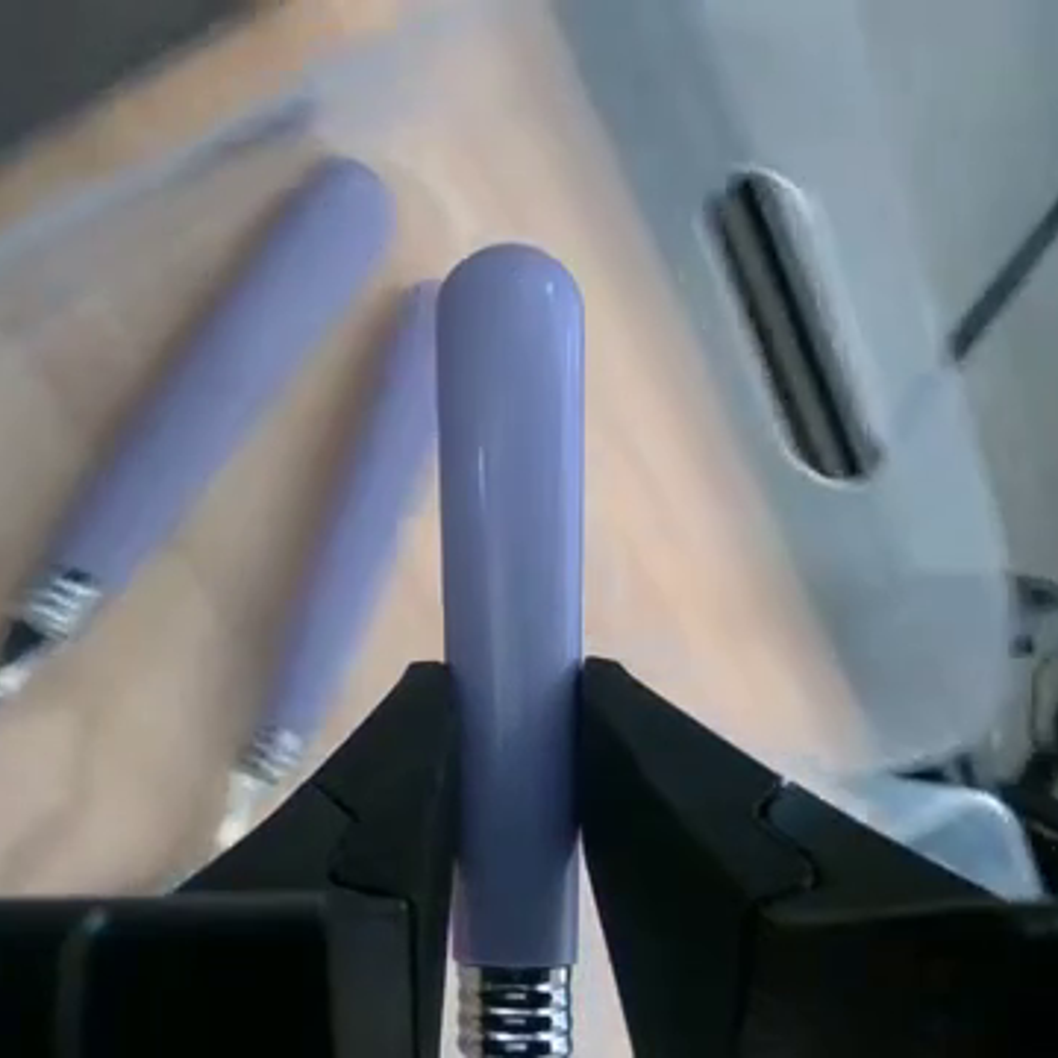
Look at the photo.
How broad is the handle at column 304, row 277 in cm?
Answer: 1.6
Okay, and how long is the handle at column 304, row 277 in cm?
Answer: 8.5
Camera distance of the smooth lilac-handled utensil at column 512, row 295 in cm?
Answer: 9.5
